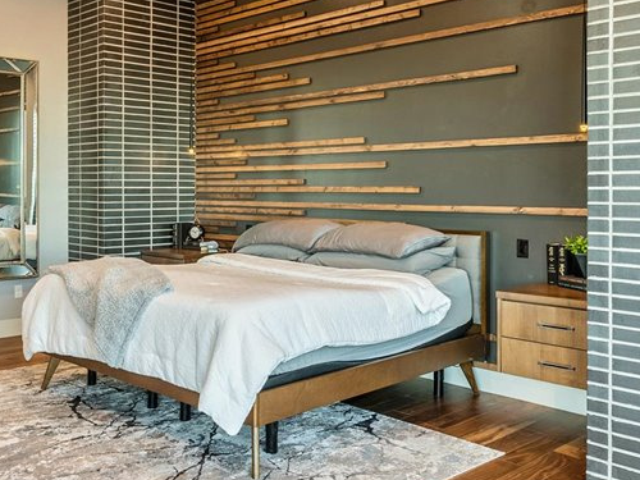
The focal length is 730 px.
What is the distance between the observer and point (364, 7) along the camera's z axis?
4.90 m

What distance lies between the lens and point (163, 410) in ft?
12.5

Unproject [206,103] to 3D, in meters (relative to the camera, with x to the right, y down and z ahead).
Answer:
(-0.99, -1.19, 6.13)

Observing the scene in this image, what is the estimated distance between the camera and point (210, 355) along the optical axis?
3.00 m

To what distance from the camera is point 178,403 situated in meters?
3.95

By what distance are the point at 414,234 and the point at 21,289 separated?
330 cm

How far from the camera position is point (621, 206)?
2985 mm

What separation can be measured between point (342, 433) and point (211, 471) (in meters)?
0.79

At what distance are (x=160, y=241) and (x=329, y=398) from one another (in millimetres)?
3085

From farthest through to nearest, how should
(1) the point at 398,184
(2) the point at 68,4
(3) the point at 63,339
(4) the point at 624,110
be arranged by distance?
1. (2) the point at 68,4
2. (1) the point at 398,184
3. (3) the point at 63,339
4. (4) the point at 624,110

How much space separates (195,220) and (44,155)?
1412 millimetres

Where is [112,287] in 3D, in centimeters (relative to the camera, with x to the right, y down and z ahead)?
(-102, 23, 346)

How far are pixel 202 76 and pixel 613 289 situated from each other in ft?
13.5

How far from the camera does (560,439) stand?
369cm

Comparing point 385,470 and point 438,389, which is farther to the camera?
point 438,389

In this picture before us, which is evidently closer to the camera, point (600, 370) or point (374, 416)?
point (600, 370)

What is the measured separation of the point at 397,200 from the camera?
4835 mm

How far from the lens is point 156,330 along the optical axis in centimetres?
325

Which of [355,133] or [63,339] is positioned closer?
[63,339]

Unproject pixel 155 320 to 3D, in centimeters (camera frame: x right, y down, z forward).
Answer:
(-76, 37, 327)

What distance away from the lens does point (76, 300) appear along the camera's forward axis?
368cm

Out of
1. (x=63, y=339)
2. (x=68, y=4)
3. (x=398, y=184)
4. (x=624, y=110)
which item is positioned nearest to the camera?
(x=624, y=110)

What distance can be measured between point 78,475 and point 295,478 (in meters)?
0.88
